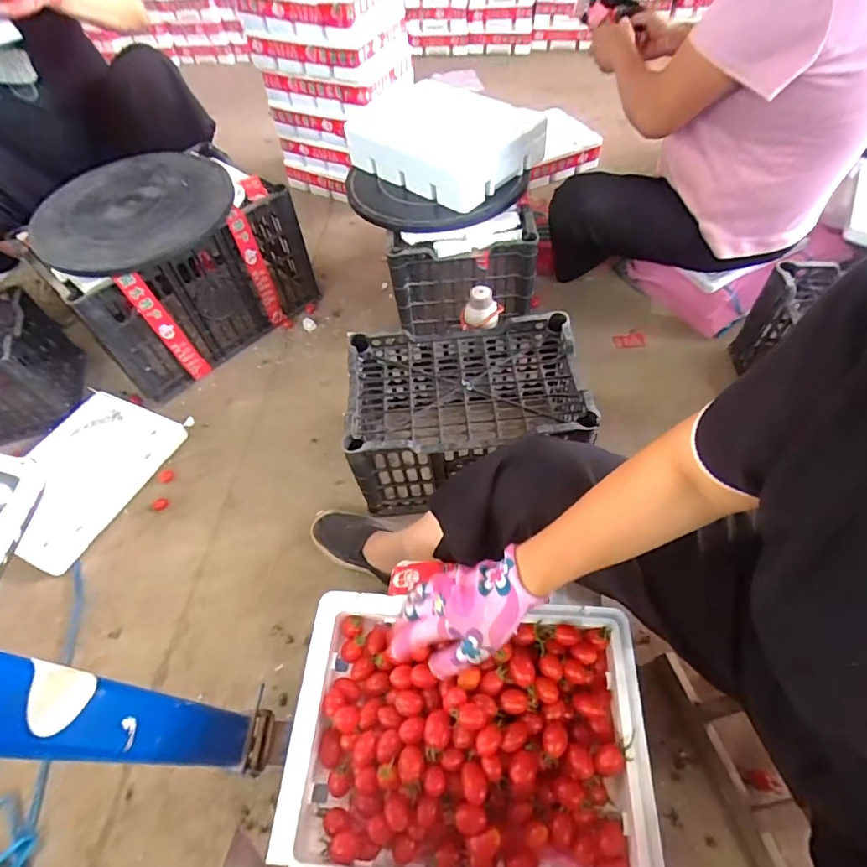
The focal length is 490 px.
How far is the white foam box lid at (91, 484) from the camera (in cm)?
99.7
